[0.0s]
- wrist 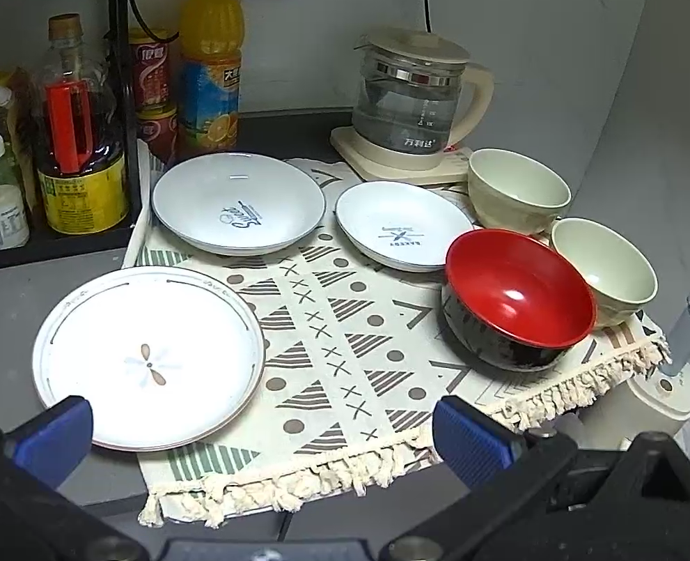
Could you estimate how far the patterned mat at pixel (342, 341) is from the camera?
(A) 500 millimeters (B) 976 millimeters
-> A
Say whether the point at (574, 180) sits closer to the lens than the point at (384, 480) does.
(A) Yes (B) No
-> B
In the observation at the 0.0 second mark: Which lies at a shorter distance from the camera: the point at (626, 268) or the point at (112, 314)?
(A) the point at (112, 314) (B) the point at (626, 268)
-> A
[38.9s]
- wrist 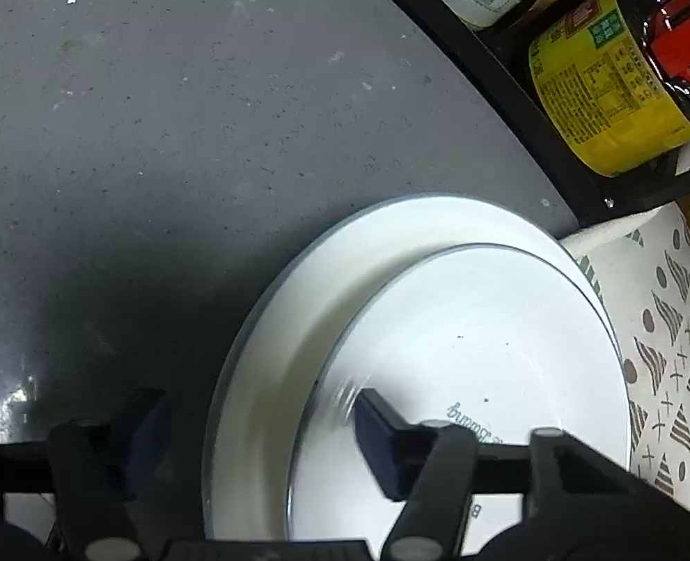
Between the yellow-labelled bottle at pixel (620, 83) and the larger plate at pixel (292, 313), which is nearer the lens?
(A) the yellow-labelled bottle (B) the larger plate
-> B
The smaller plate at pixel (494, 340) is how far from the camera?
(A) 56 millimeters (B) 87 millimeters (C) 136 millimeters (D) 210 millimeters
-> D
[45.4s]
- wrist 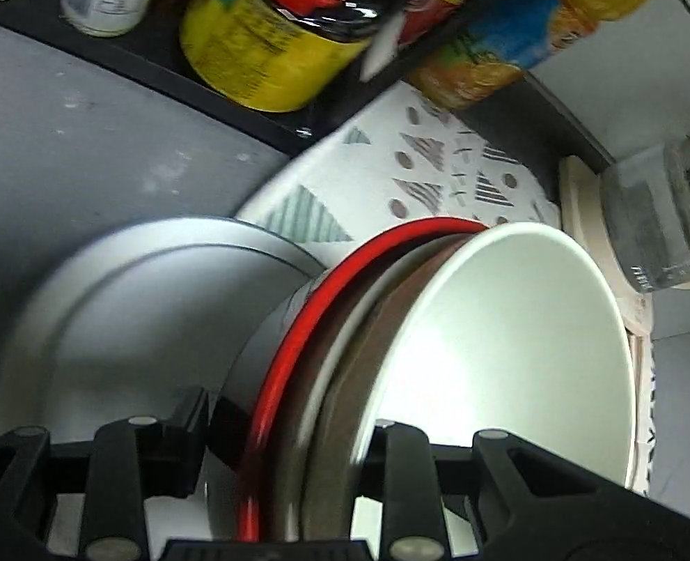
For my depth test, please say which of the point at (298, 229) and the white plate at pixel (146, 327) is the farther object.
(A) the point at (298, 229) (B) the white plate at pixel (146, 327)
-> A
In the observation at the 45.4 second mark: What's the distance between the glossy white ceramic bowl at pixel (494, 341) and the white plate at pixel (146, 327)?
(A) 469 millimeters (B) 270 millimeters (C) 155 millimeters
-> C
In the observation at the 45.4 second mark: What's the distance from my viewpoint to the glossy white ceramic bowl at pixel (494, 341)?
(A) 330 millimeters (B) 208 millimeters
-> B
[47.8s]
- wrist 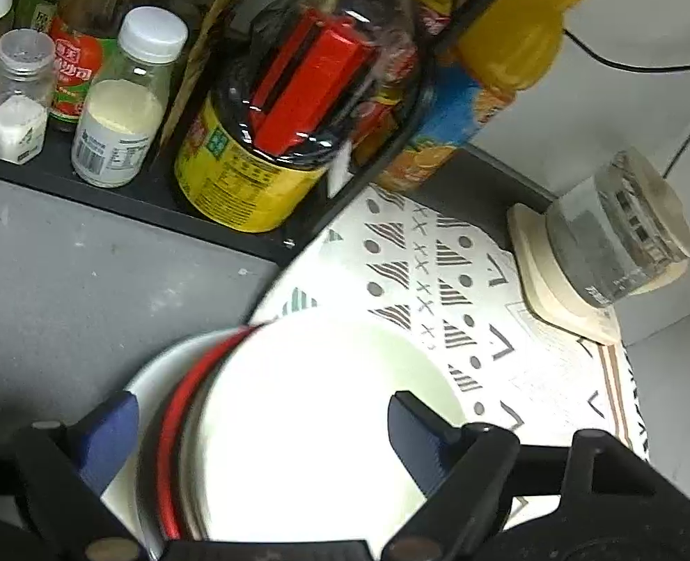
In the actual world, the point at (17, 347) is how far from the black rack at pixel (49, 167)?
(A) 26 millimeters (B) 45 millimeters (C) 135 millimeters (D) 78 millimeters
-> C
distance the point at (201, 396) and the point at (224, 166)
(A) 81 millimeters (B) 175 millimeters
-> B
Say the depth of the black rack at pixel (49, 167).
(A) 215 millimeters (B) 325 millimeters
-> B
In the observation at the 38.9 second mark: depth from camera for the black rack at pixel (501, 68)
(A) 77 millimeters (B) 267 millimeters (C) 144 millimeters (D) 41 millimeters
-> B
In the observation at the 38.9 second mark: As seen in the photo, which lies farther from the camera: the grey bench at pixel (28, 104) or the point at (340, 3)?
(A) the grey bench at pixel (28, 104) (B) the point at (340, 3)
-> B
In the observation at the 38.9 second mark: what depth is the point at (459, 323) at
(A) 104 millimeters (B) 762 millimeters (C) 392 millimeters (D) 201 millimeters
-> D
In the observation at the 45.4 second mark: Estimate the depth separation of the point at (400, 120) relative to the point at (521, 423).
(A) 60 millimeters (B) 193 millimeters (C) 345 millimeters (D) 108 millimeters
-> B
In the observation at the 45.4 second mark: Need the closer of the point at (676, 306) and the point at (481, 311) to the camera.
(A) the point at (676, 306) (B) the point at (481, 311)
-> B
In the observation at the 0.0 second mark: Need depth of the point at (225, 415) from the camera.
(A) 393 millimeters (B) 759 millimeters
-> A
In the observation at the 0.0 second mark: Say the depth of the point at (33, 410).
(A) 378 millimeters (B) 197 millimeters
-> A
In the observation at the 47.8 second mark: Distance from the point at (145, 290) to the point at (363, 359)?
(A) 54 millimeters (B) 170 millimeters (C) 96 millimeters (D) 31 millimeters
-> B
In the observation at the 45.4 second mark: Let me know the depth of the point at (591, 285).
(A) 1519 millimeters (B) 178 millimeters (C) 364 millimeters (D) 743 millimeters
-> B
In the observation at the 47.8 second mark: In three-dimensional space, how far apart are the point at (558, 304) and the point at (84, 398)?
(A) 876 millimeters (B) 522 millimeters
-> B
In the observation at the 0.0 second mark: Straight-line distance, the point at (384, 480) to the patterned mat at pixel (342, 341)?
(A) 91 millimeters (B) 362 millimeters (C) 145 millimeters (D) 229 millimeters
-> C
